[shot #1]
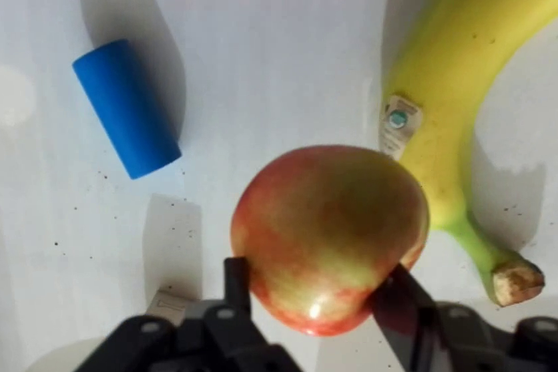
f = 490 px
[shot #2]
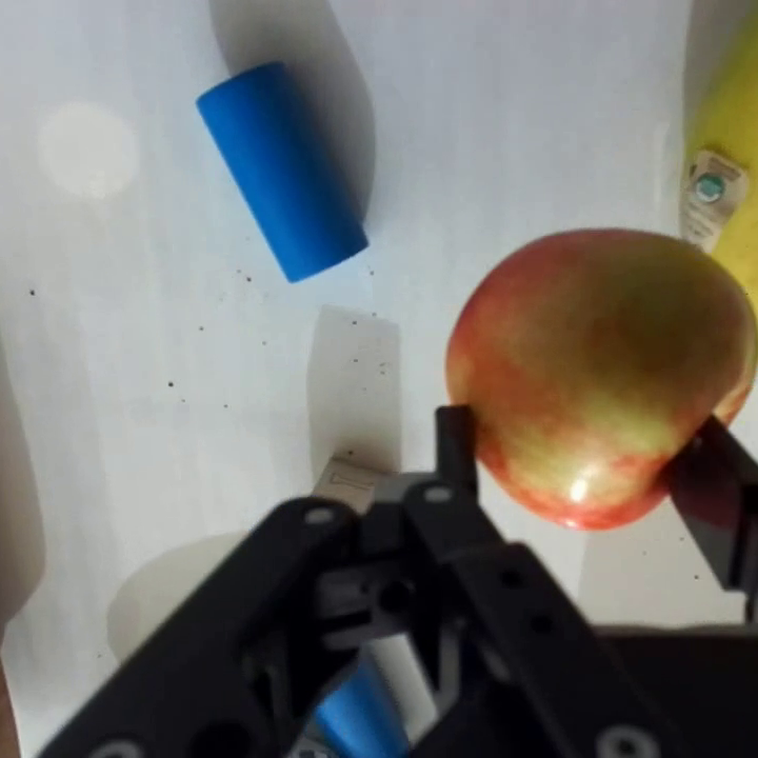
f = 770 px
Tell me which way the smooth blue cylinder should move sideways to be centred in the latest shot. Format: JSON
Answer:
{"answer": "right"}
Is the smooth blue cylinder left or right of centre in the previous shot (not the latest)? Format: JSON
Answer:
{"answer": "left"}
